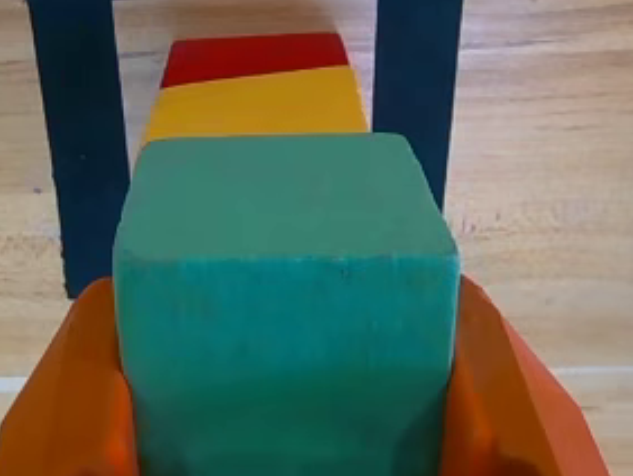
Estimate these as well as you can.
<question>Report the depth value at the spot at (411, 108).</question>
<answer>About 8.8in.</answer>
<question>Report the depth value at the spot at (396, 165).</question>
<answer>About 4.9in.</answer>
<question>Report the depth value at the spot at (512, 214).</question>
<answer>About 9.4in.</answer>
